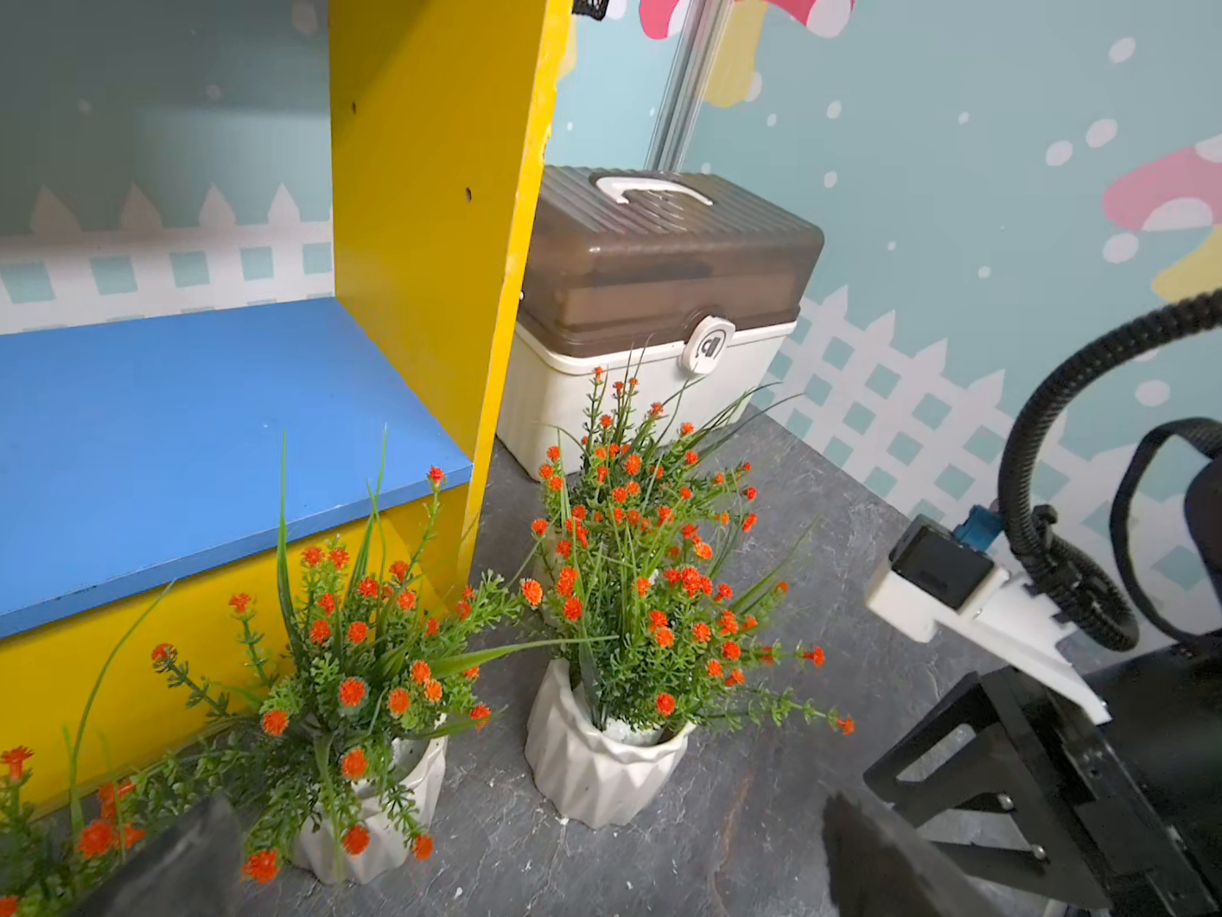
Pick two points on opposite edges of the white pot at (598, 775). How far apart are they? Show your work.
Real span ≈ 8.1 cm
Edge pixels: (529, 720), (661, 787)
Span in the image = √((661 - 529)² + (787 - 720)²) = 148 px
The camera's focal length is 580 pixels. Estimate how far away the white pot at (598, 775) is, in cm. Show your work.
Depth = focal length × real span / span in the image = 580 × 8.1 / 148 = 31.7 cm
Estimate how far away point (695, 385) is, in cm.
57.9
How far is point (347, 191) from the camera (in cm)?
37.3
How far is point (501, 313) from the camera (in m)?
0.278
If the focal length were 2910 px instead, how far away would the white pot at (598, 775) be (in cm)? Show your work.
Depth = focal length × real span / span in the image = 2910 × 8.1 / 148 = 159.3 cm
